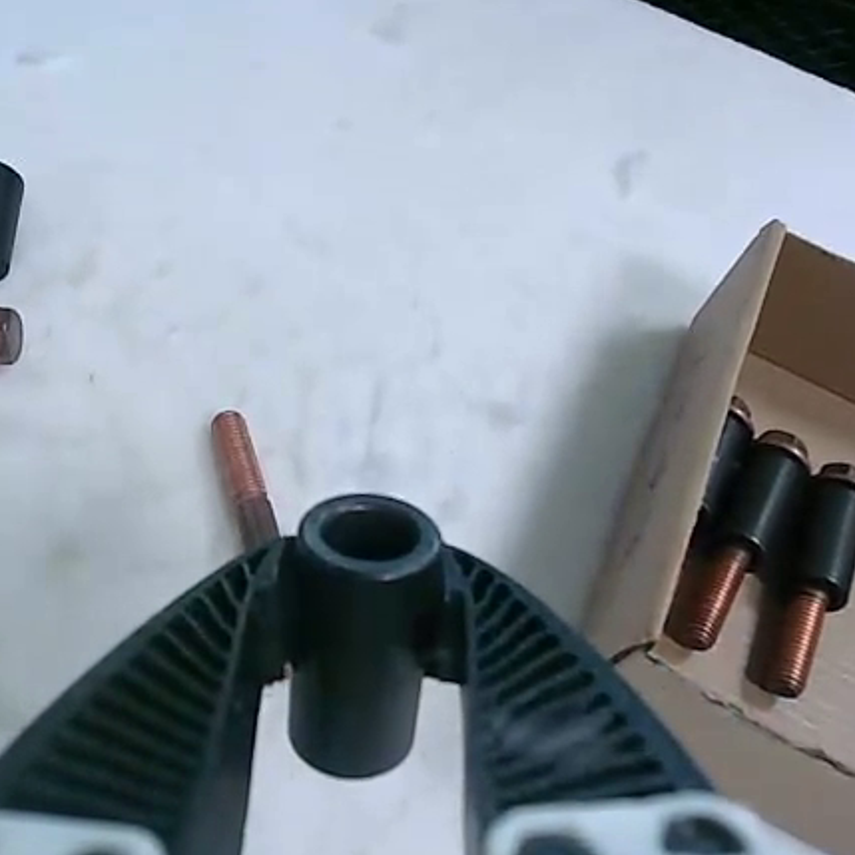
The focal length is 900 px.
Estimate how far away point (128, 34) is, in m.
0.337
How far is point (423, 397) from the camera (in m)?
0.272
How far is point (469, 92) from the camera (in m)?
0.358
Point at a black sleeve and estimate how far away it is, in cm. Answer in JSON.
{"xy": [361, 648], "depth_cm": 12.0}
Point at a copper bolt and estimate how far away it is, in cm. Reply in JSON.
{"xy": [242, 473], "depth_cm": 23.8}
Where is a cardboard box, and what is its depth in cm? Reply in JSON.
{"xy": [676, 451], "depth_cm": 23.4}
